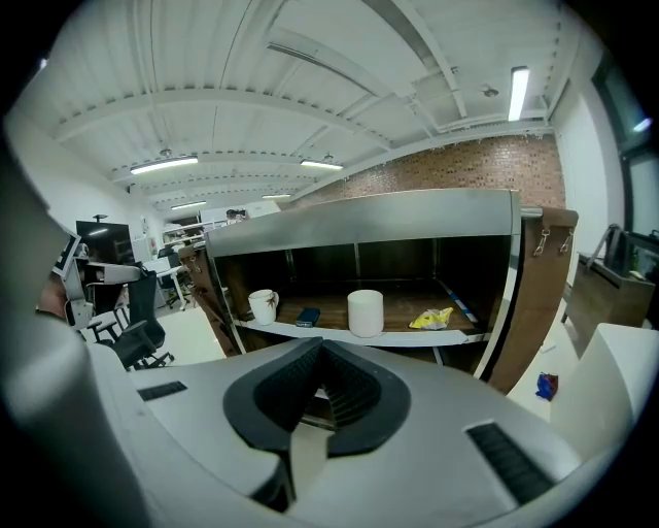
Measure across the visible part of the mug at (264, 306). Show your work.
Physical size ≈ 8.4 cm
Edges: (251, 311), (277, 302)
Size in the image = √((277 − 251)² + (311 − 302)²) = 28 px
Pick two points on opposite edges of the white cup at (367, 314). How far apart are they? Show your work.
Physical size ≈ 8.1 cm
Edges: (348, 314), (383, 314)
Size in the image = 383 − 348 = 35 px
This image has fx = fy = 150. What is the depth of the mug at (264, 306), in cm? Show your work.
Distance from the camera = focal length × physical size / size in the image = 150 × 8.4 / 28 = 45.0 cm
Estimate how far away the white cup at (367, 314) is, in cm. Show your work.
Distance from the camera = focal length × physical size / size in the image = 150 × 8.1 / 35 = 34.7 cm
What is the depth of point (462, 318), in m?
0.324
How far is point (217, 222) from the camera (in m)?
4.554
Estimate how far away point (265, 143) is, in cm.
252.1
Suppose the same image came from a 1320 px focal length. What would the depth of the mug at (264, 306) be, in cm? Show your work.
Distance from the camera = focal length × physical size / size in the image = 1320 × 8.4 / 28 = 396.0 cm
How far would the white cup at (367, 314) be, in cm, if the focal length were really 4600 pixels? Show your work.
Distance from the camera = focal length × physical size / size in the image = 4600 × 8.1 / 35 = 1064.6 cm
